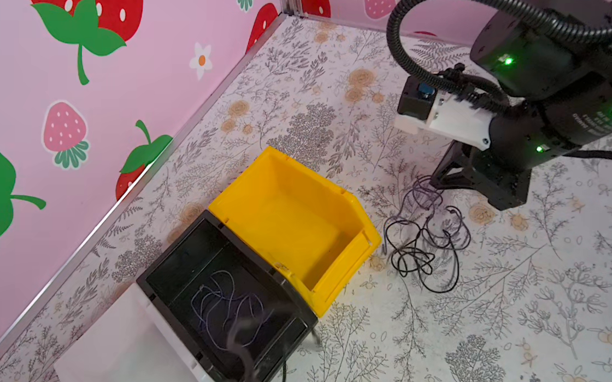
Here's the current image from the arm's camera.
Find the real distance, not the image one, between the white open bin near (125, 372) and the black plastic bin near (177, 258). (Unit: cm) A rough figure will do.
approx. 15 centimeters
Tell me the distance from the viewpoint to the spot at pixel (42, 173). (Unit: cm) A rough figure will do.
approx. 46 centimeters
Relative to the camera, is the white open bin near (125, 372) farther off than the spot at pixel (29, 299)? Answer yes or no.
no
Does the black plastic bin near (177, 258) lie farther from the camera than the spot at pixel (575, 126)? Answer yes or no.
yes
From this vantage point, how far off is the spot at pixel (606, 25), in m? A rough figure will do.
approx. 0.26 meters
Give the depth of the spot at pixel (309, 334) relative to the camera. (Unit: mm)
approx. 414 millimeters
